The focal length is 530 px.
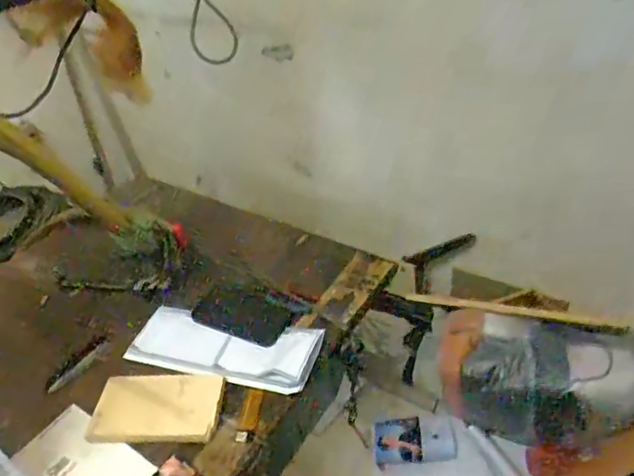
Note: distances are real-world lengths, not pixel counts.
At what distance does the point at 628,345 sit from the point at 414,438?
47.6 centimetres

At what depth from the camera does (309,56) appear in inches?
46.86

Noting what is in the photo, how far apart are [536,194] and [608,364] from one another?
547 mm

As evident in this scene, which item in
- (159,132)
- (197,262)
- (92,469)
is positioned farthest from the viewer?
(159,132)

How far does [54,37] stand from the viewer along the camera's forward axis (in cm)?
135.6

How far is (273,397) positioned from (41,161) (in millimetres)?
462

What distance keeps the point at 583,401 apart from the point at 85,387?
918 mm

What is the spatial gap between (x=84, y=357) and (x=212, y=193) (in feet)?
2.99

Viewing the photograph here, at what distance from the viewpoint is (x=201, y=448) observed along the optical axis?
719mm

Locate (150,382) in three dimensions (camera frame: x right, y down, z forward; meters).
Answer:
(-0.249, 0.217, 0.786)

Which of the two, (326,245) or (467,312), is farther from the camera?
(467,312)

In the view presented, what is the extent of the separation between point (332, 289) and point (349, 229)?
808 millimetres

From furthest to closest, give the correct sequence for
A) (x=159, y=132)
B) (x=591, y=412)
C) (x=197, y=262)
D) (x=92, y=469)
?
(x=159, y=132), (x=591, y=412), (x=197, y=262), (x=92, y=469)

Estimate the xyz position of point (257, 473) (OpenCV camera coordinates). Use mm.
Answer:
(-81, 320, 715)

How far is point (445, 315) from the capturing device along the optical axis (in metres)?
1.23

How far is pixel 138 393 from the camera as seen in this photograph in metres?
0.78

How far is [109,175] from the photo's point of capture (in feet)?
5.71

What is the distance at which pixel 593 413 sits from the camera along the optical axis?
3.343ft

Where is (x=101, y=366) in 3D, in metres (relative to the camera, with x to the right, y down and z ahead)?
(-0.367, 0.218, 0.896)

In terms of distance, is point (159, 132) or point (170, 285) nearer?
point (170, 285)

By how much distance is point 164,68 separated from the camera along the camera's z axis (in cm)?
145.1

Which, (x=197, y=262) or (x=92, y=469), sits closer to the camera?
(x=92, y=469)

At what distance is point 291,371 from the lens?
30.51 inches
